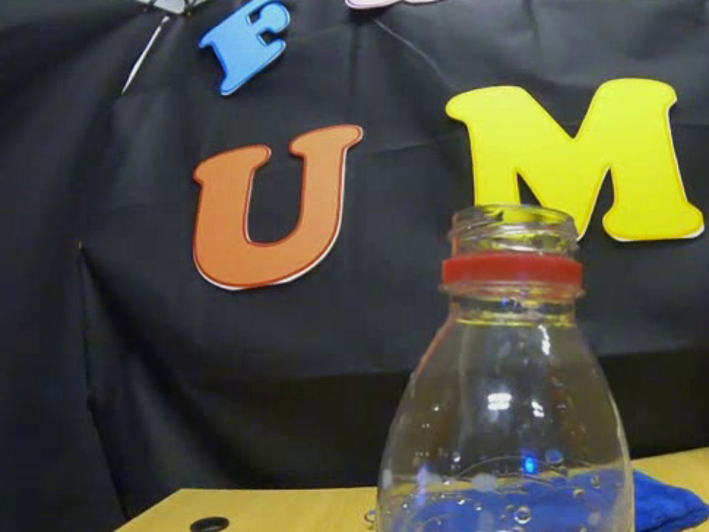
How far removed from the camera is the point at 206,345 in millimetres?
671

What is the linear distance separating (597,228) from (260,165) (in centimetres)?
52.1

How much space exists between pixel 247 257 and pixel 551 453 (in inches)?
25.72

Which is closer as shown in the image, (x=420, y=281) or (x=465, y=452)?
(x=465, y=452)

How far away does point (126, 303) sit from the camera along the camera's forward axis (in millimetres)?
726

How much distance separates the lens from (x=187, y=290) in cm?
70.6

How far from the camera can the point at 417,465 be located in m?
0.082

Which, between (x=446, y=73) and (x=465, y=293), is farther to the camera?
(x=446, y=73)

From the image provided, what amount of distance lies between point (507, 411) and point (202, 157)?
0.815 m

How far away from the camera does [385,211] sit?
0.654m

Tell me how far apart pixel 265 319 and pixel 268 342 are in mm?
38

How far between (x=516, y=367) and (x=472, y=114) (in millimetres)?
644

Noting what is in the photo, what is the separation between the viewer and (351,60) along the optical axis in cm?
75.5

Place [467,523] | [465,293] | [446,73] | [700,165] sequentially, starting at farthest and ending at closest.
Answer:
[446,73] > [700,165] > [465,293] > [467,523]

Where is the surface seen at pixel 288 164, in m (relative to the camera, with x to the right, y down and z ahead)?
(-0.112, -0.184, 0.724)

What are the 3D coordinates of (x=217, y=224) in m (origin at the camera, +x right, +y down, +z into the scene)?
(-0.223, -0.083, 0.727)

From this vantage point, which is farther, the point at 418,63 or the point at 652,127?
the point at 418,63

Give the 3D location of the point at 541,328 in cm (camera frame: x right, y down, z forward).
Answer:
(3.7, 1.3, 8.5)

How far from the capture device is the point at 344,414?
601 mm

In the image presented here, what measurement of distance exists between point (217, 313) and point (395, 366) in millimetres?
287

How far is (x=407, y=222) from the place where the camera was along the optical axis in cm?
64.2

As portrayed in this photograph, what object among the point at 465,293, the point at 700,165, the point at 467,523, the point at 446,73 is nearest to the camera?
the point at 467,523

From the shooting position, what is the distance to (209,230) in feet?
2.386
